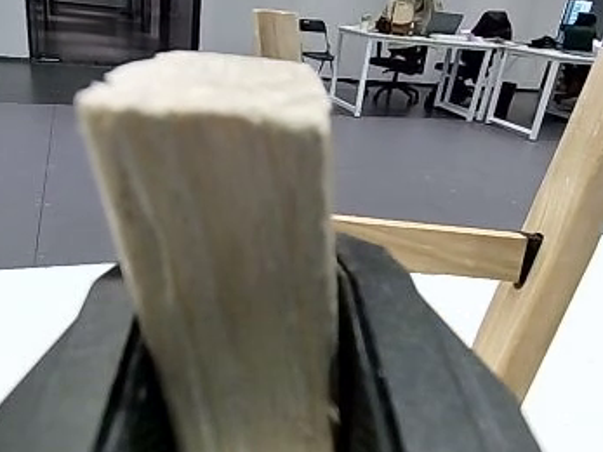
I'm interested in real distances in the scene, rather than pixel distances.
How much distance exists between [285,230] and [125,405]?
0.026m

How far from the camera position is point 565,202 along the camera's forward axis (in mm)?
190

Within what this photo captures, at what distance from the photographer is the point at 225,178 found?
0.056 m

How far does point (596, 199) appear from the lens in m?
0.183

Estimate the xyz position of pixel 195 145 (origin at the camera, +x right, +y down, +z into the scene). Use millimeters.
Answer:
(-11, -8, 55)

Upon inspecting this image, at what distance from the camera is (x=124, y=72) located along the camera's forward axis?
59 millimetres

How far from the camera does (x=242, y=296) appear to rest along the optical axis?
6.1cm

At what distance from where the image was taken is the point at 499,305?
22.2cm

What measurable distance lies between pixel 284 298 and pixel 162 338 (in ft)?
0.052

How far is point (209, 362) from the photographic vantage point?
2.52 inches

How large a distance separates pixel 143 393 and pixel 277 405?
1.7 centimetres

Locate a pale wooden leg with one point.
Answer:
[214,219]

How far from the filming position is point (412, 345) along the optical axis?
62mm

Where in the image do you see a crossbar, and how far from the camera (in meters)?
(428, 249), 0.217 meters

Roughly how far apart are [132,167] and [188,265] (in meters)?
0.012

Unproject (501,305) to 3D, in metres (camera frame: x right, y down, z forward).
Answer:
(0.083, 0.033, 0.220)
